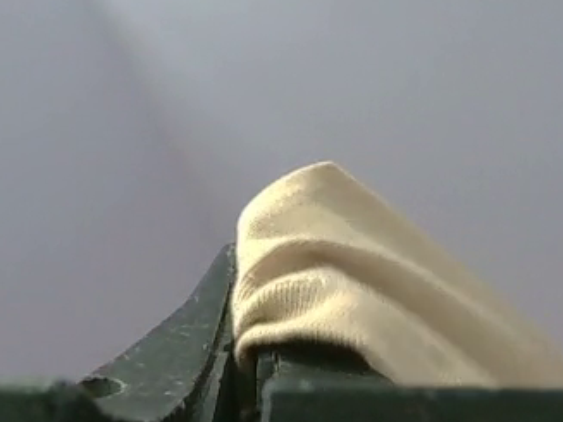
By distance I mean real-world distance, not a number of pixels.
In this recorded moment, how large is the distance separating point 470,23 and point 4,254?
1.906 ft

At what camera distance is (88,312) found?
0.870 metres

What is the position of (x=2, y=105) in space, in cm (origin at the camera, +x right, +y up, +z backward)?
(-33.0, 12.5, -79.4)

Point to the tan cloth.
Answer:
(364, 291)

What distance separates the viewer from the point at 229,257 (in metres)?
0.133

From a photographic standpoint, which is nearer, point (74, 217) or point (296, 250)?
point (296, 250)

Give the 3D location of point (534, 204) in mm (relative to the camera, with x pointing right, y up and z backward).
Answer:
(228, 7, -609)

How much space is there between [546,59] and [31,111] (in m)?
0.588

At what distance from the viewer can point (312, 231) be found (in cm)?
12.6

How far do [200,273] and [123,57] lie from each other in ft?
1.050

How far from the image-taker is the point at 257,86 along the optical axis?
0.763 metres

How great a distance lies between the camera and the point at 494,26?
0.537 meters

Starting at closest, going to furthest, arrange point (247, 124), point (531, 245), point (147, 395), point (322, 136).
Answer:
point (147, 395) < point (531, 245) < point (322, 136) < point (247, 124)

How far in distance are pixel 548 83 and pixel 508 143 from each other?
0.072 meters

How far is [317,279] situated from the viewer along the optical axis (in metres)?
0.116

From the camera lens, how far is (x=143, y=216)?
91.7 cm

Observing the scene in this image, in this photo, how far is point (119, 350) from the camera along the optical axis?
2.944 feet

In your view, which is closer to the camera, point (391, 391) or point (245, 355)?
point (391, 391)
